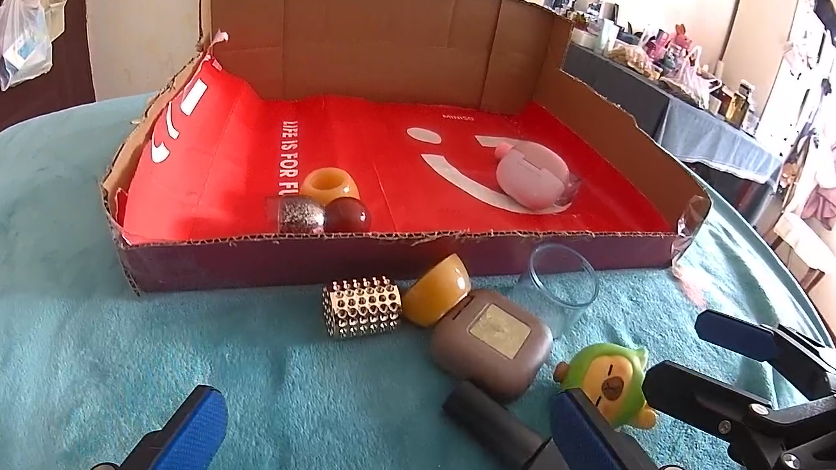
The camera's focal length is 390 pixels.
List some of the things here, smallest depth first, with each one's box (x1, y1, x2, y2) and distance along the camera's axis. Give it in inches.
1. green plush toy: [554, 343, 656, 429]; 5.4 in
2. gold studded cylinder: [323, 277, 401, 339]; 6.5 in
3. yellow ring: [401, 254, 472, 327]; 6.6 in
4. dark red ball: [325, 197, 372, 233]; 7.9 in
5. clear glass cup: [509, 243, 599, 341]; 8.7 in
6. yellow ring: [300, 167, 360, 207]; 8.9 in
7. pink round container: [495, 141, 575, 211]; 10.1 in
8. white plastic bag: [661, 46, 712, 110]; 37.7 in

